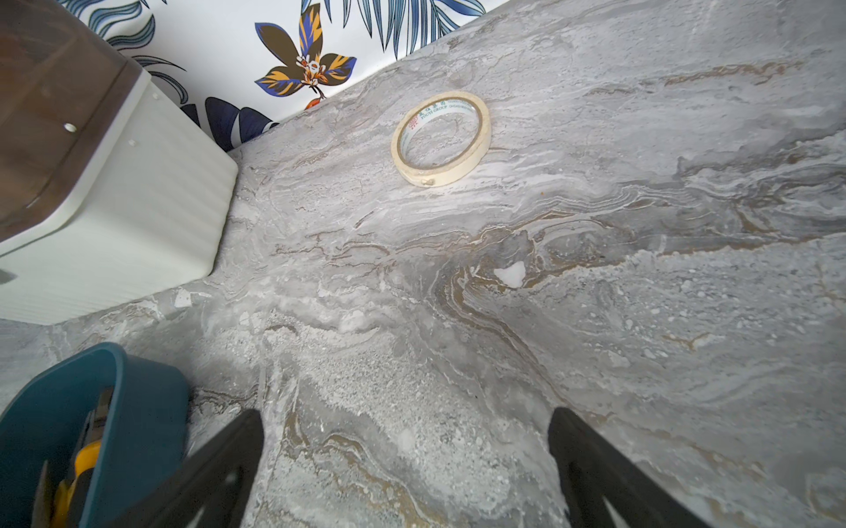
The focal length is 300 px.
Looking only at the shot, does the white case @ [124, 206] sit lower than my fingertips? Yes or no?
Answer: No.
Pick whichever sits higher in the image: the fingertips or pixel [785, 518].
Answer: The fingertips are higher in the image.
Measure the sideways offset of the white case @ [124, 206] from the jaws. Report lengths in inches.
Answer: Looks like 10.0 in left.
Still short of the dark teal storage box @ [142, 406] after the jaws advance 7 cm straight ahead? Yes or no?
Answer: Yes
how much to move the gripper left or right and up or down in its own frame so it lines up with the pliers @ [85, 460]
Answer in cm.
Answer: Go 26.4 cm left and 15.7 cm down.
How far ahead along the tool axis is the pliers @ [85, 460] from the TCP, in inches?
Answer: Around 3.2 in forward.
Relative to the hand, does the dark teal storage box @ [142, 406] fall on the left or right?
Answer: I'd say left.
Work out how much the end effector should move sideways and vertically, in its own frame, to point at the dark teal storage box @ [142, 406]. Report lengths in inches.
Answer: Move 8.1 in left and 4.2 in down.
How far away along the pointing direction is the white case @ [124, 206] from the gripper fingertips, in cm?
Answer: 18.9 cm more.
